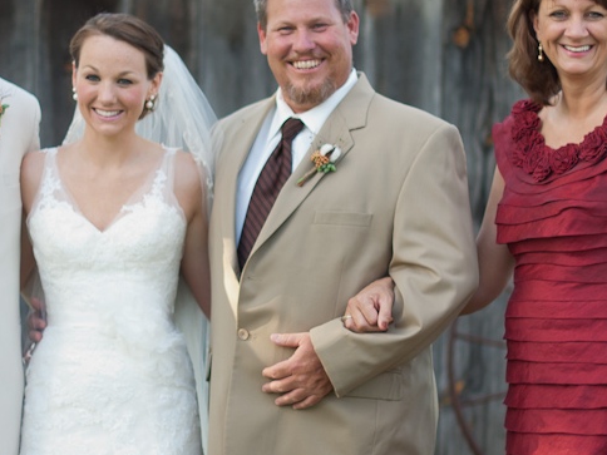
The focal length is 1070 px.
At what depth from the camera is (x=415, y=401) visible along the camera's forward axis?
320 centimetres

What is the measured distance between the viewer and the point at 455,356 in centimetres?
563

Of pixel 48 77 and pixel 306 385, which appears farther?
pixel 48 77

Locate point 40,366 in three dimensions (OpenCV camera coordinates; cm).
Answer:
(-81, 43, 330)

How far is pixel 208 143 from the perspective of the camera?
369cm

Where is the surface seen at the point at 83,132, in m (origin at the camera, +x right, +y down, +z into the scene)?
(-0.76, -0.33, 3.68)

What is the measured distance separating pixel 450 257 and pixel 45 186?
1287 mm

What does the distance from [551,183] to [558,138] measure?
18cm

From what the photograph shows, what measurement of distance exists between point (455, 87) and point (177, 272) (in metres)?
2.52

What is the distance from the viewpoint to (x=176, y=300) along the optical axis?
357 centimetres

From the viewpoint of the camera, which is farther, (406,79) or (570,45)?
(406,79)

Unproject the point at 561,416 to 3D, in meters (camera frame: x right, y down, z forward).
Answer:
(0.73, 0.54, 3.09)

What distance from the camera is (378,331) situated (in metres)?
3.02

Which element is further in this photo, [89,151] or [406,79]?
[406,79]

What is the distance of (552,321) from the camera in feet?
10.2

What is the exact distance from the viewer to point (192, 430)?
3.35 meters

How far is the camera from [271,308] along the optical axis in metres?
3.16

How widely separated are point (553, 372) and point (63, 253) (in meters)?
1.51

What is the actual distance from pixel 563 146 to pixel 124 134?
137 centimetres

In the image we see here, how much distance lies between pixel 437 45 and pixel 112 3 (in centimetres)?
165

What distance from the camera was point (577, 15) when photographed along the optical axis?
3.17 m
